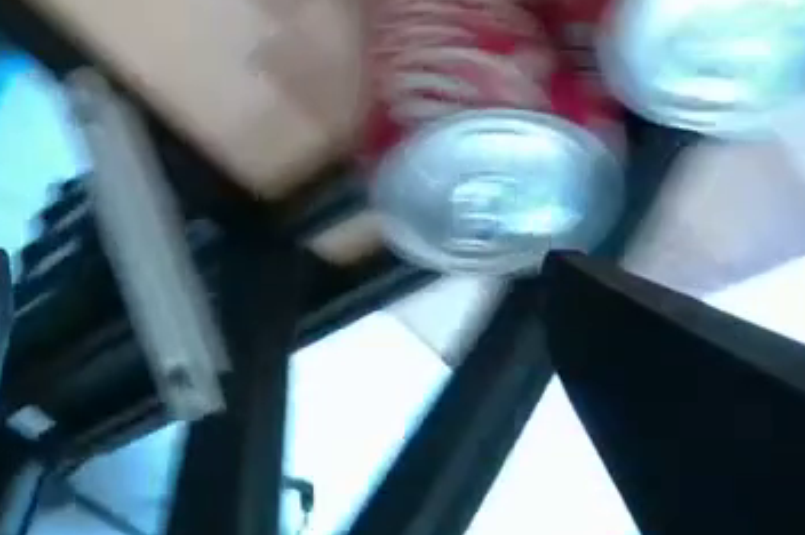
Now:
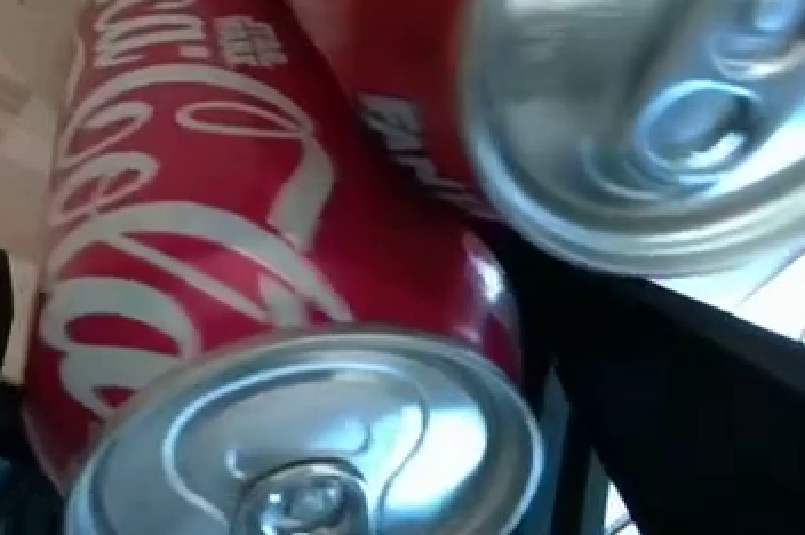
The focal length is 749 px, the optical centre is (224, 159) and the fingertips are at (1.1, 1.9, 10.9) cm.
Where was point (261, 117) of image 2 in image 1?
[513, 23]
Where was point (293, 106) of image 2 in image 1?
[530, 21]
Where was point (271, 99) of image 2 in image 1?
[518, 16]
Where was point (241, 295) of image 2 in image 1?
[495, 89]
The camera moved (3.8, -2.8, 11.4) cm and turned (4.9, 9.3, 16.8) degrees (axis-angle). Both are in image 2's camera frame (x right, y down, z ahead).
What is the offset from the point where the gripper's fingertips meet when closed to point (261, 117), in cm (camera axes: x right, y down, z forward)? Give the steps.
Same point in image 1: (513, 23)
Lens distortion: small
Corrected for the turn = (513, 23) rotated by (-4.9, -9.3, -16.8) degrees = (340, 36)
Shift in y = 36 - 117 = -81 px
Pixels from centre = 36 - 159 = -123 px
Depth = (focal length * move down - pixels from centre * move ahead) / shift = (749 * (-2.8) - (-123) * 11.4) / (-81) = (-2097.2 - (-1402.2)) / (-81) = -695 / (-81) = 8.6 cm
Right of the camera = (x - centre x) * depth / focal length = (261 - 224) * 8.6 / 749 = 0.4 cm
Down from the camera = (y - centre y) * depth / focal length = (117 - 159) * 8.6 / 749 = -0.5 cm
From the fingertips = (right, down, depth) - fingertips = (0.4, -0.5, 8.6) - (1.1, 1.9, 10.9) = (-0.7, -2.4, -2.3) cm
Would closing now pinch that exact spot? no
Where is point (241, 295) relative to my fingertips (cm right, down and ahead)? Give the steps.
Same point in image 1: (495, 89)
Lens distortion: small
Corrected for the turn = (495, 89) rotated by (-4.9, -9.3, -16.8) degrees = (343, 100)
Shift in y = 100 - 295 = -195 px
Pixels from centre = 100 - 159 = -59 px
Depth = (focal length * move down - pixels from centre * move ahead) / shift = (749 * (-2.8) - (-59) * 11.4) / (-195) = (-2097.2 - (-672.6)) / (-195) = -1424.6 / (-195) = 7.3 cm
Right of the camera = (x - centre x) * depth / focal length = (241 - 224) * 7.3 / 749 = 0.2 cm
Down from the camera = (y - centre y) * depth / focal length = (295 - 159) * 7.3 / 749 = 1.3 cm
From the fingertips = (right, down, depth) - fingertips = (0.2, 1.3, 7.3) - (1.1, 1.9, 10.9) = (-0.9, -0.6, -3.6) cm
Would closing now pinch that exact spot? maybe
